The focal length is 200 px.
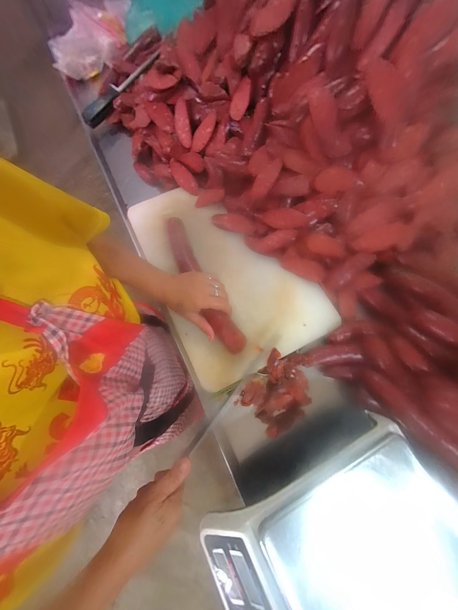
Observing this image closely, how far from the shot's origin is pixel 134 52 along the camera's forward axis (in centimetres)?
58.4

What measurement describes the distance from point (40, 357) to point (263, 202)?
0.420 meters

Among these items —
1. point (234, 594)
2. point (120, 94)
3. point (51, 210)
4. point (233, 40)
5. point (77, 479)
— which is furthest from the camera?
point (120, 94)

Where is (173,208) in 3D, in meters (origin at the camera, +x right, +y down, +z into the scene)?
(-0.127, -0.221, 0.457)

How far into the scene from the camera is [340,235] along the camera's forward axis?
0.392m

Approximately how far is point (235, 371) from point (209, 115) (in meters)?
0.522

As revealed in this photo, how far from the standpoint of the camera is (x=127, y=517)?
233 millimetres

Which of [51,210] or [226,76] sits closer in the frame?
[51,210]

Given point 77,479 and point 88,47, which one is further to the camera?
point 88,47

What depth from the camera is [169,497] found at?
26.3 centimetres

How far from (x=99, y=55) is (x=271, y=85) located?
55.2 cm

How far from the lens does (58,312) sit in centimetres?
17.1

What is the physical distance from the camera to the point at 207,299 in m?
0.327

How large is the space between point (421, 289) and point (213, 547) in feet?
1.771

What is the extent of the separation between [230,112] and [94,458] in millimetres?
565

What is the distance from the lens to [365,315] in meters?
0.409

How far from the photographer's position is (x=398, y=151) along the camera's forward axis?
1.081 feet

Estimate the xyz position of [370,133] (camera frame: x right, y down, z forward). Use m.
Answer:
(0.232, -0.283, 0.329)

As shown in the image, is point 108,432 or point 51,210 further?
point 51,210

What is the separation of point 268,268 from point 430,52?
38.4cm

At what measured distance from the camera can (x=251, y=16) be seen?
1.168 ft

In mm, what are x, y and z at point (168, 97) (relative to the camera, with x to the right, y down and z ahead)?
(-131, -451, 435)

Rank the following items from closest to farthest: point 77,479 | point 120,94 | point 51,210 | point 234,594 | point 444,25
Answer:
point 77,479, point 51,210, point 234,594, point 444,25, point 120,94
